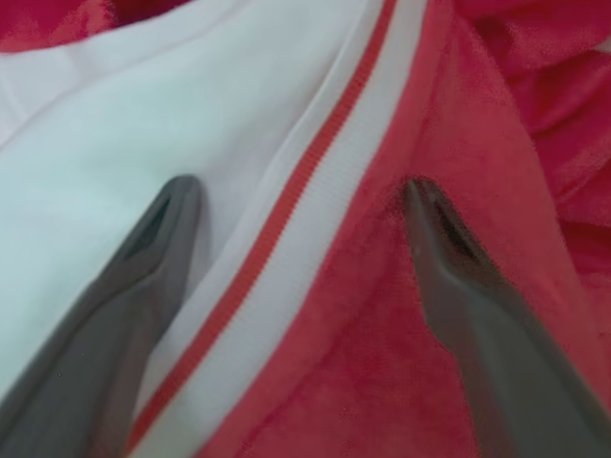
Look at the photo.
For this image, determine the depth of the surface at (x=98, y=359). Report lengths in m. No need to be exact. 0.07 m
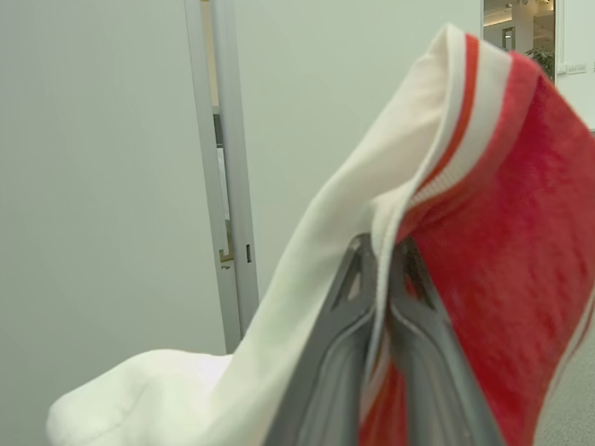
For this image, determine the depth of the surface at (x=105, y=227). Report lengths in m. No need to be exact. 0.66 m
